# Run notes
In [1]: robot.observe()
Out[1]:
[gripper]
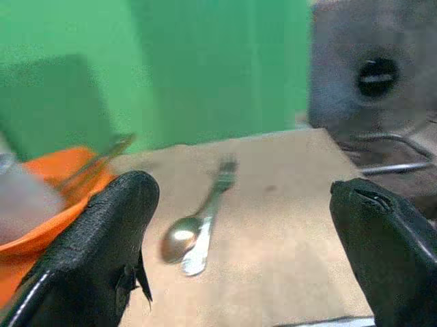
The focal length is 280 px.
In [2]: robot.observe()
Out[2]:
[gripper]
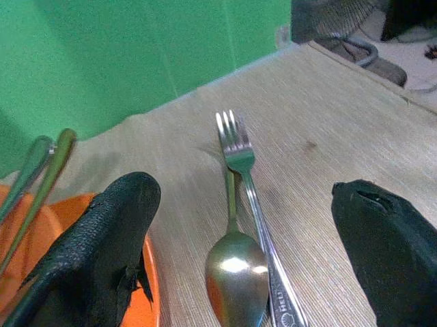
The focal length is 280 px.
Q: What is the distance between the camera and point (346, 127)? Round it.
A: 0.25 meters
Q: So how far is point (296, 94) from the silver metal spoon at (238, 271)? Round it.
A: 0.20 meters
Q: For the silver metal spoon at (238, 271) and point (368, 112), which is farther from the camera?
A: point (368, 112)
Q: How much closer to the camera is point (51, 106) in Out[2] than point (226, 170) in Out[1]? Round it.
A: 0.13 meters
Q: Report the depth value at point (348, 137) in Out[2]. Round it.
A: 0.25 meters
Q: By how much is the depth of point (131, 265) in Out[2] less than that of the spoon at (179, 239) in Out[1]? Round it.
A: 0.22 meters
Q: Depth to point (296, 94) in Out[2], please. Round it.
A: 0.30 meters
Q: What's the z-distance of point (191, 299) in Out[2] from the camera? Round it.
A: 0.19 meters
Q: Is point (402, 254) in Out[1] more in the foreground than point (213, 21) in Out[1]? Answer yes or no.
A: yes
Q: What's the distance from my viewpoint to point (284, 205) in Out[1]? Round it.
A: 0.33 meters
